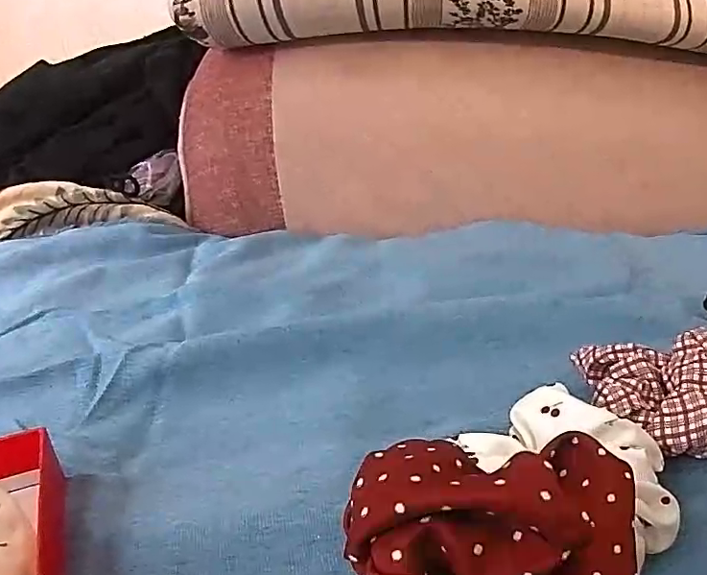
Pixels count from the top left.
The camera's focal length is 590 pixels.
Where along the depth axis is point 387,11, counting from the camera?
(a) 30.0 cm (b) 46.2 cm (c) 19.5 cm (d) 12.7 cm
(b) 46.2 cm

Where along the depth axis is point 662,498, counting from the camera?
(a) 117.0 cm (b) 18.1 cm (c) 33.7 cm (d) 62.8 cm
(b) 18.1 cm

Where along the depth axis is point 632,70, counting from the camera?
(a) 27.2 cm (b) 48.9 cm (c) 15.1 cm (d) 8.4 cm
(b) 48.9 cm

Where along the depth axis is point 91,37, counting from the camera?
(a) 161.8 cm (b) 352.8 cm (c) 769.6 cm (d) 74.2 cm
(d) 74.2 cm

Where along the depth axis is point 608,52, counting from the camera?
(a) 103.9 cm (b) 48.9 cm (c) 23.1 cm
(b) 48.9 cm

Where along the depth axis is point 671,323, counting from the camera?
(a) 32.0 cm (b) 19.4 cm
(a) 32.0 cm

